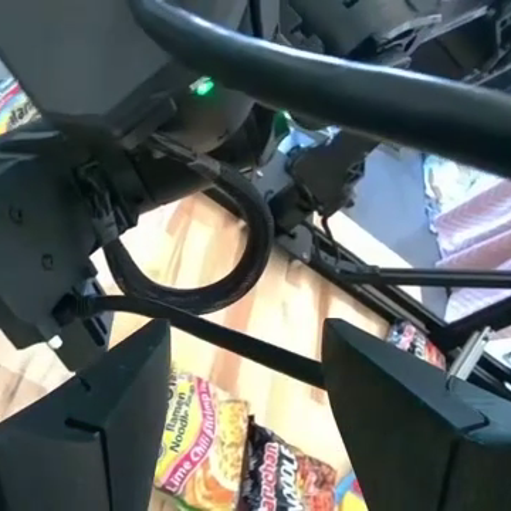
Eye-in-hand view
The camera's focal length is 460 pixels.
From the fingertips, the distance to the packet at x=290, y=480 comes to 40.9 centimeters.
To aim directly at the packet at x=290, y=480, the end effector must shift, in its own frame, down.
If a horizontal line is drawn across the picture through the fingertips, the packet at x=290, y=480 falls below it.
